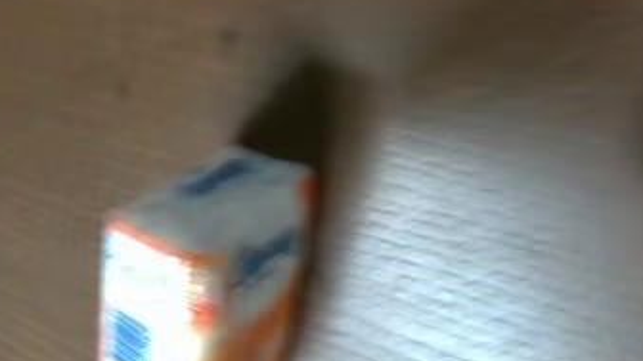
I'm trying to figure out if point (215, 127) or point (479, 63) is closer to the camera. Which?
point (479, 63)
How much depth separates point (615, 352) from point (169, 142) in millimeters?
35
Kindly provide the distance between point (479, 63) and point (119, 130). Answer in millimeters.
100
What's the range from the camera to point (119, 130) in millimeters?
174
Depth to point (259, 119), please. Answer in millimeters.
154
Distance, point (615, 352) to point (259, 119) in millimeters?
96
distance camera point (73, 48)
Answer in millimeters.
173
